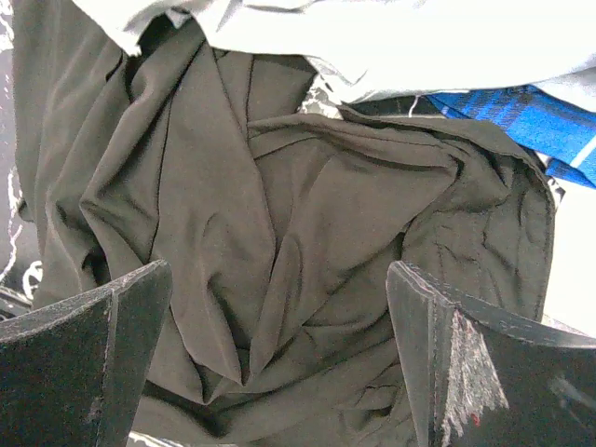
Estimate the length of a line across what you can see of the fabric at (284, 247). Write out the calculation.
Actual size ≈ 40.9 cm
Opposite edges: (28, 206), (544, 290)
Size in the image = √((544 - 28)² + (290 - 206)²) = 523 px
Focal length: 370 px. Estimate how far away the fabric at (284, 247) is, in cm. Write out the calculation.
Depth = focal length · actual size / size in the image = 370 · 40.9 / 523 = 28.9 cm
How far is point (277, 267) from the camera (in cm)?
25.0
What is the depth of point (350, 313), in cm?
25.2
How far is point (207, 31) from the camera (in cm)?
26.5
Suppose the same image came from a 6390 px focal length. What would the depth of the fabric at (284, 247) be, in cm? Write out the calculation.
Depth = focal length · actual size / size in the image = 6390 · 40.9 / 523 = 499.7 cm
